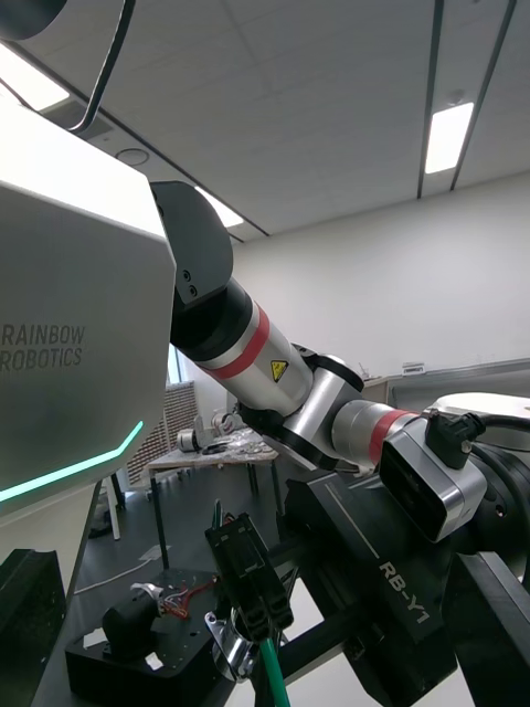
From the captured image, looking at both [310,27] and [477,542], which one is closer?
[477,542]

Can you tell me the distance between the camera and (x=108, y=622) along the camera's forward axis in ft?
5.20

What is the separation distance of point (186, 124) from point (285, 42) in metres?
0.91

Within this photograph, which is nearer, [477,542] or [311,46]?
[477,542]

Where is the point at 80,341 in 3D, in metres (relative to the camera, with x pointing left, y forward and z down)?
(0.073, 0.177, -0.005)

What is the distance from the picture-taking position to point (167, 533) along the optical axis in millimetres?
3232

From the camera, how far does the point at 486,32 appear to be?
239.7 cm

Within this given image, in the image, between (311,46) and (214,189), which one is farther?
(214,189)

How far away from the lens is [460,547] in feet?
0.74

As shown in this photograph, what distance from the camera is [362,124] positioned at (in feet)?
10.44

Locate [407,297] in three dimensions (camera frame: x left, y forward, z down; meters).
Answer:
(-1.670, 4.857, -0.639)

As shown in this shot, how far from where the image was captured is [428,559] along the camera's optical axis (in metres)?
0.22

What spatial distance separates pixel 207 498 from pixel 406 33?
12.074 feet

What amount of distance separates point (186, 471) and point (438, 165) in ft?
13.69

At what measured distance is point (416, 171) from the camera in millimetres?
4115

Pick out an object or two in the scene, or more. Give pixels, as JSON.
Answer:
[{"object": "plug", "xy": [250, 576]}]

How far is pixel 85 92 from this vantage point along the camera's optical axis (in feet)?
8.25

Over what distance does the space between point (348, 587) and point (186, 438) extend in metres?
2.47
